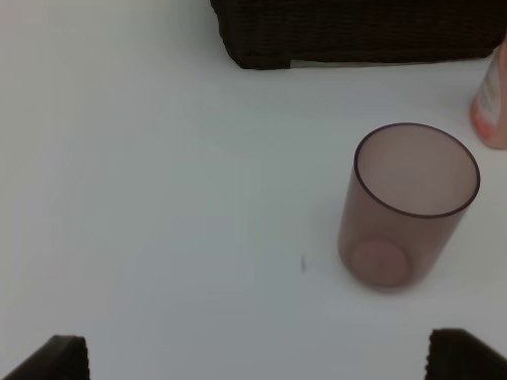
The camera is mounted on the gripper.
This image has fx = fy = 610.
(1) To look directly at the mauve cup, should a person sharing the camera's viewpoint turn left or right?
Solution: Right
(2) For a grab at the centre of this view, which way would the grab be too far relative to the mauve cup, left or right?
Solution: Left
